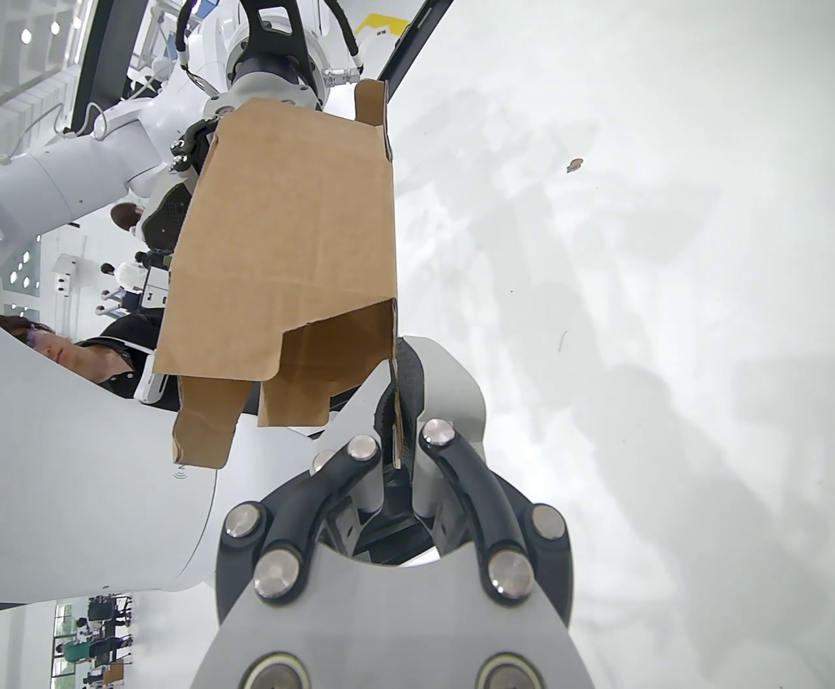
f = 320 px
gripper aperture needed for the cardboard @ (282,293)? A rough figure will do.

about 8cm

Guess how far the cardboard @ (282,293) is from the lens. A rough figure will do.

about 11cm

I need the length of the cardboard @ (282,293). A rough figure will do.

about 16cm

